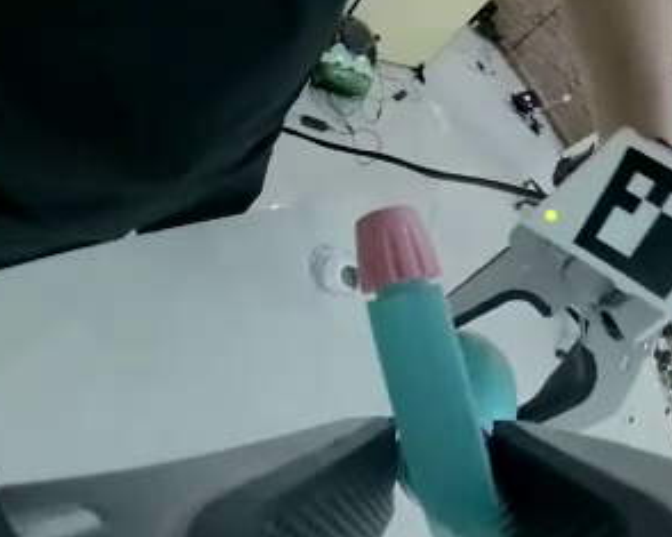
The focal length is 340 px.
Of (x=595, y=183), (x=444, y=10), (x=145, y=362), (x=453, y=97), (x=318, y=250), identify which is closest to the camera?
(x=595, y=183)

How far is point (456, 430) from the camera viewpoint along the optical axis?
0.084 m

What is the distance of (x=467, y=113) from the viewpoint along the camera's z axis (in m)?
2.388

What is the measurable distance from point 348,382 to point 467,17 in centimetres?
239.8

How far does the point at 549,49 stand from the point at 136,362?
4.774 meters

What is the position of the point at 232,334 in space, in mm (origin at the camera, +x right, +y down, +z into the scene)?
(-96, 60, 327)

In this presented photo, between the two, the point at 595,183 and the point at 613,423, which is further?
the point at 613,423

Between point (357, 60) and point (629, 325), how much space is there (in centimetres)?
171.6

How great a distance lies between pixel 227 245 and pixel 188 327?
9.0 centimetres

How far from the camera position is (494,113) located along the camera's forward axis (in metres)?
2.673

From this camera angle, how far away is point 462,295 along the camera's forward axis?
0.209 meters

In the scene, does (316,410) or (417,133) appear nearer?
(316,410)

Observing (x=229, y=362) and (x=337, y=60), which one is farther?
(x=337, y=60)

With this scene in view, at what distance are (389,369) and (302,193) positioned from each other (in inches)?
53.74

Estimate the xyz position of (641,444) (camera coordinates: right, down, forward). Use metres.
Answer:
(2.210, 1.443, 1.809)

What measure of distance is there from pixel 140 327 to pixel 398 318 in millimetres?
277

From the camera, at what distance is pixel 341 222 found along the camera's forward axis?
0.431 m

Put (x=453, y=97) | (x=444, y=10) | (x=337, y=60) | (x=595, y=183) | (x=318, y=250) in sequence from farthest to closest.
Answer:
(x=453, y=97) > (x=444, y=10) > (x=337, y=60) > (x=318, y=250) > (x=595, y=183)

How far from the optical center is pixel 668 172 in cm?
9.0

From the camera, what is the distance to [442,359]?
0.287 ft

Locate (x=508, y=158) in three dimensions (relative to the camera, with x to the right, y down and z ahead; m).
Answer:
(1.336, -0.889, 2.421)

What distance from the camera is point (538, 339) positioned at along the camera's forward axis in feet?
5.497

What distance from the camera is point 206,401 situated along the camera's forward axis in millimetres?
295
